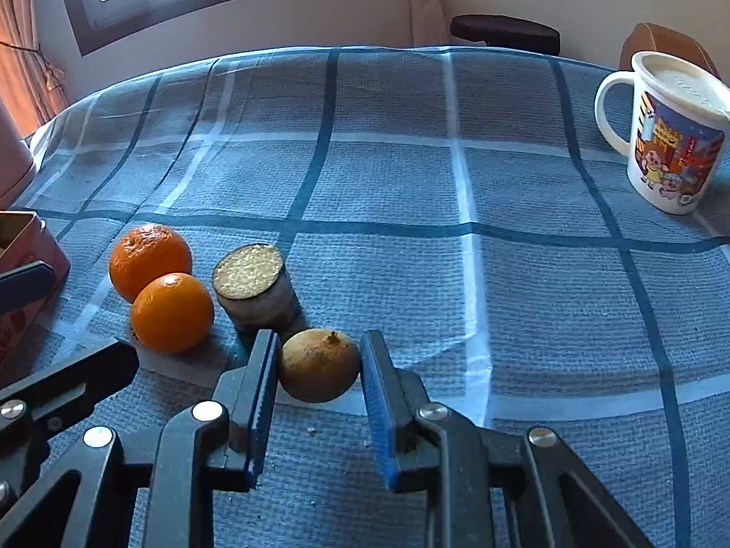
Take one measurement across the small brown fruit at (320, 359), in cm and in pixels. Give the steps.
Real span ~ 2.4 cm
Edge pixels: (320, 328), (320, 403)
Span in pixels = 403 - 328 = 75 px
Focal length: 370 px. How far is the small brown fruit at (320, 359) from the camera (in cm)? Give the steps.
Depth = focal length * real span / span in pixels = 370 * 2.4 / 75 = 11.8 cm
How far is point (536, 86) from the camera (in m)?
0.251
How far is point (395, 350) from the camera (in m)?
0.151
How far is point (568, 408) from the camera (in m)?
0.113
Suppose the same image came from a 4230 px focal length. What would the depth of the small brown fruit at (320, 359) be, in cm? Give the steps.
Depth = focal length * real span / span in pixels = 4230 * 2.4 / 75 = 135.4 cm
